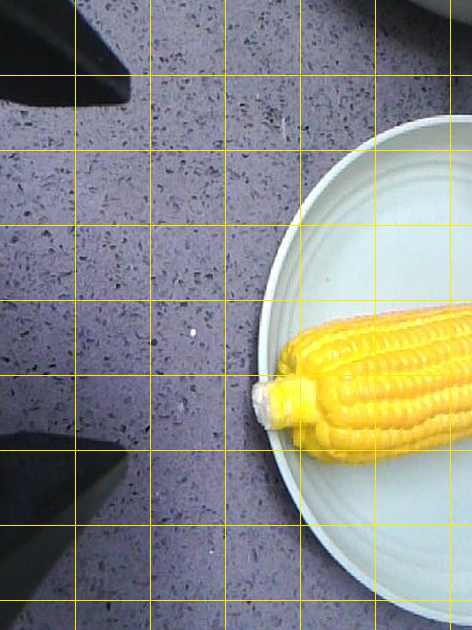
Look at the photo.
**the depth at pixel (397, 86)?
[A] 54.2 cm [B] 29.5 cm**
B

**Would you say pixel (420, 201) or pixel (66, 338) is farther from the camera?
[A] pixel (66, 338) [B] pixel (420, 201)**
B

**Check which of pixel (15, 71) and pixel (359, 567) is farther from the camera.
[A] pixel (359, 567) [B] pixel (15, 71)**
A

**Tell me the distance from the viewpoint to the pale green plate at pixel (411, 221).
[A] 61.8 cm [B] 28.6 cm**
B

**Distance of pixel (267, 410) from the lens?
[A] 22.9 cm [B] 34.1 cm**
A

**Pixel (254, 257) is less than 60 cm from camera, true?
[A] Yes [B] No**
A

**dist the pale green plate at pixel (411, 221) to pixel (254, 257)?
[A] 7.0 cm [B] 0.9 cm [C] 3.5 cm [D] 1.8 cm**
A

